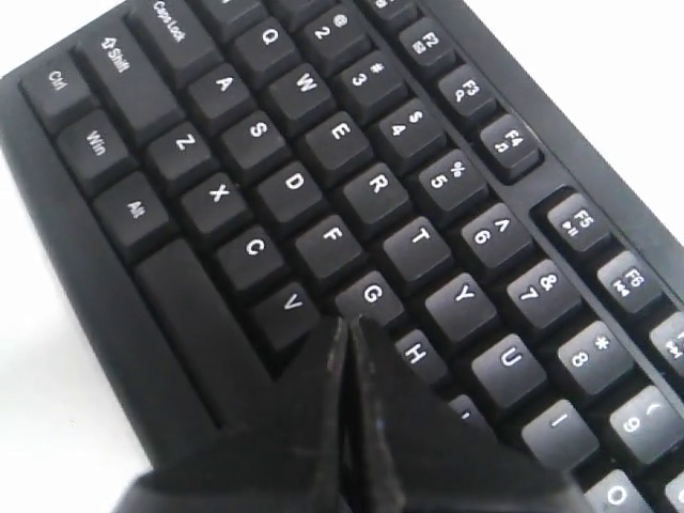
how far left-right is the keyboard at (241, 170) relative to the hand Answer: left: 2.9 cm
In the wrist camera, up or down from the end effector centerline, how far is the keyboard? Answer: up: 3.9 cm
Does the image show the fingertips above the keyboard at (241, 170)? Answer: no
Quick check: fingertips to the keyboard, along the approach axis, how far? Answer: 4.4 cm
